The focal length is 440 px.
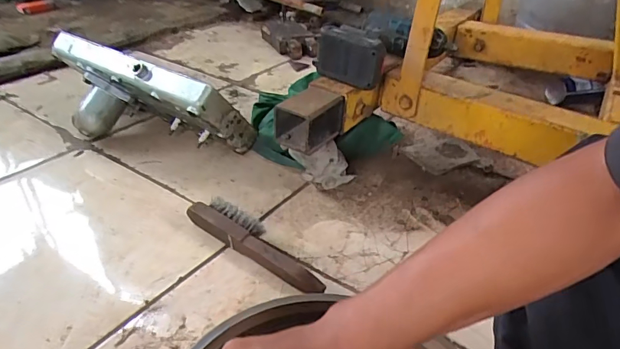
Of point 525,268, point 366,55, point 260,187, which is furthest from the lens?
point 260,187

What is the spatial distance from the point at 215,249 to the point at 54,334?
0.695 feet

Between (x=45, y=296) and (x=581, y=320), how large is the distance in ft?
1.851

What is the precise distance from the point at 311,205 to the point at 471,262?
407 millimetres

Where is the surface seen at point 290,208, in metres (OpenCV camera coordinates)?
(-0.032, 0.054, 0.710)

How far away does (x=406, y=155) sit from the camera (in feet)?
2.800

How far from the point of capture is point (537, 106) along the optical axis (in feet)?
2.167

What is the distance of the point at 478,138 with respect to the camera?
70.3 cm

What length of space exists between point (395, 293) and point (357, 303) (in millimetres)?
34

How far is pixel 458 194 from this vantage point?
0.753 meters

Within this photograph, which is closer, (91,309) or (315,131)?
(91,309)

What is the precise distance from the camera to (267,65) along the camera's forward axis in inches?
48.42

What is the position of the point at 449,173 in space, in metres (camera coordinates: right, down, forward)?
(0.257, -0.002, 0.822)

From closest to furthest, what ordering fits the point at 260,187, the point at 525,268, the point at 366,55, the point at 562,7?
the point at 525,268 < the point at 366,55 < the point at 260,187 < the point at 562,7

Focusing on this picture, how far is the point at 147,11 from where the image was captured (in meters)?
1.494

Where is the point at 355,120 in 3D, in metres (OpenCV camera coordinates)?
(0.076, -0.089, 0.736)

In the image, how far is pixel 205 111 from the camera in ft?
2.274

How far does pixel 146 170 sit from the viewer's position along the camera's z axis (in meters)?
0.768

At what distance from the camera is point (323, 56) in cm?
70.0

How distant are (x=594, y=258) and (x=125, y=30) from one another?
1.361 m

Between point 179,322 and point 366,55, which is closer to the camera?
point 179,322

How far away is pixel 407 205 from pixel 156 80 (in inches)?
18.23
